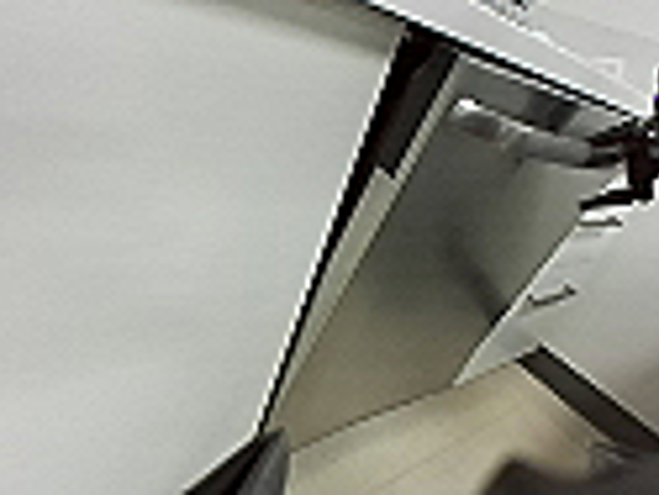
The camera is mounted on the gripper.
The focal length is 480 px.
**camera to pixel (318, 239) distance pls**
Approx. 59 centimeters

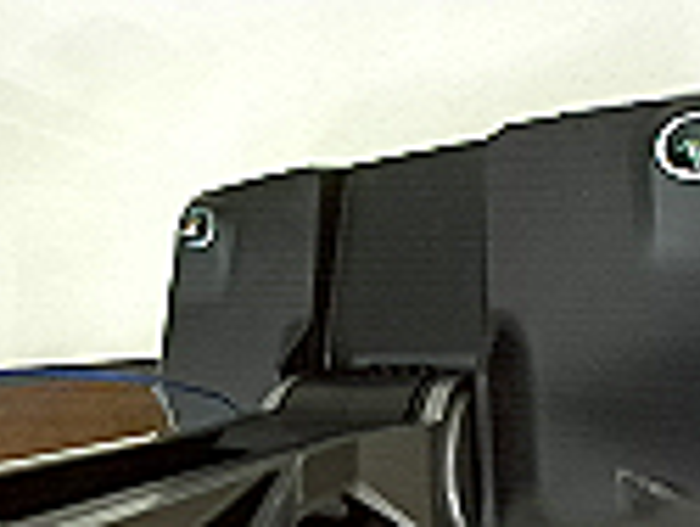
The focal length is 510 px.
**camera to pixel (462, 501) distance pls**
Approx. 36 centimeters

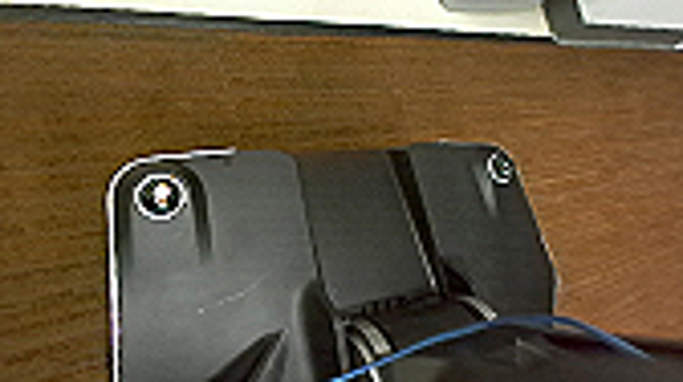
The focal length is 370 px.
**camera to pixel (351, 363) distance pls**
Approx. 40 centimeters

